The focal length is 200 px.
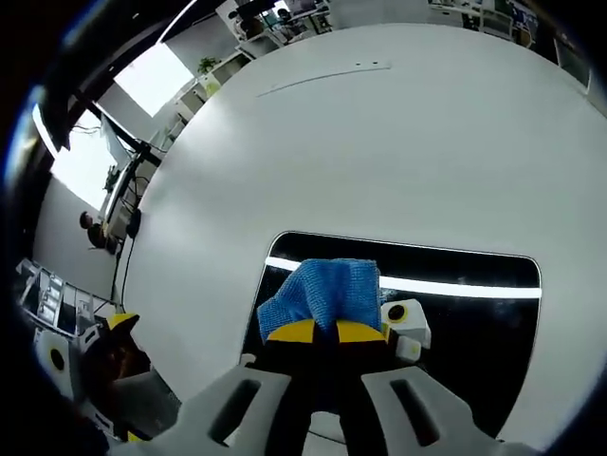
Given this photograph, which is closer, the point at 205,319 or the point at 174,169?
the point at 205,319

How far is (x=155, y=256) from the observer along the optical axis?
285mm

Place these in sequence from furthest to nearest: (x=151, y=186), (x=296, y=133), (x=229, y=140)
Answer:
(x=151, y=186) → (x=229, y=140) → (x=296, y=133)

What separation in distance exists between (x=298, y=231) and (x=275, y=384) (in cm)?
13.6

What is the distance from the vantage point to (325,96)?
264mm

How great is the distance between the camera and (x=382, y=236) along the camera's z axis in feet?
0.483

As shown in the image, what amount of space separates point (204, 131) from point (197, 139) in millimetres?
27

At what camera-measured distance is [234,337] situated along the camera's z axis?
0.528 feet

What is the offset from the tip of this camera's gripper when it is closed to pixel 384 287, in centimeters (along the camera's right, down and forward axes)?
(3.7, -1.6, 0.2)

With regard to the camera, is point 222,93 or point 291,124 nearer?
point 291,124

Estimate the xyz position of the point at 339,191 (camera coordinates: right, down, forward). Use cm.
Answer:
(2.2, -3.6, 18.0)

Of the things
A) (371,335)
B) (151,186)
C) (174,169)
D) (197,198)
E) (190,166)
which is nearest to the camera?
(371,335)

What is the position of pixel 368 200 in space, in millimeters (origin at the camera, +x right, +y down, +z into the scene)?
(46, -26, 165)

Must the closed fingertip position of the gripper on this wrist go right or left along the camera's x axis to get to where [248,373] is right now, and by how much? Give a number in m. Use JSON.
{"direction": "left", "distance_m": 0.035}

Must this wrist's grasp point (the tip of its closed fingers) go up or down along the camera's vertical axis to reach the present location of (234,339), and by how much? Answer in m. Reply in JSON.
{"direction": "down", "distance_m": 0.049}

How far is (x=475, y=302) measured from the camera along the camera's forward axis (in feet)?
0.318

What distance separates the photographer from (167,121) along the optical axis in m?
2.991

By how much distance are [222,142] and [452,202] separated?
38.5 centimetres

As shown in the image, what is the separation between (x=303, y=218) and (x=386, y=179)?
83mm

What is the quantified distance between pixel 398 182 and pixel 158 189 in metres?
0.570

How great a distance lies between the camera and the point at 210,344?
0.168m

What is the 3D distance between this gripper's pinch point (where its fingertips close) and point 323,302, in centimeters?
3.0

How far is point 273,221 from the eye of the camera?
196 mm

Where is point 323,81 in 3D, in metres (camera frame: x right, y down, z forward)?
(0.017, -0.279, 0.295)

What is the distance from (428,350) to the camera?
3.92 inches

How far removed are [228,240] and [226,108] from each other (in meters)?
0.445

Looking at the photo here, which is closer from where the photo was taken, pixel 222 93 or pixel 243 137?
pixel 243 137
